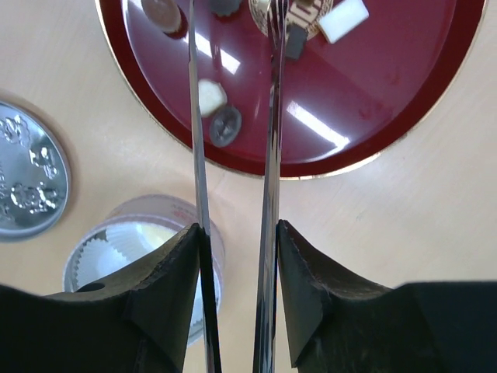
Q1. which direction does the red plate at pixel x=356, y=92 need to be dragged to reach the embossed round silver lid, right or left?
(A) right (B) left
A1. B

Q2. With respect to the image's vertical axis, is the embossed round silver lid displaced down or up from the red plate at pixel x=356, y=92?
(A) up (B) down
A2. B

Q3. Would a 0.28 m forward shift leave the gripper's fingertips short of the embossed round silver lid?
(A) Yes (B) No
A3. B

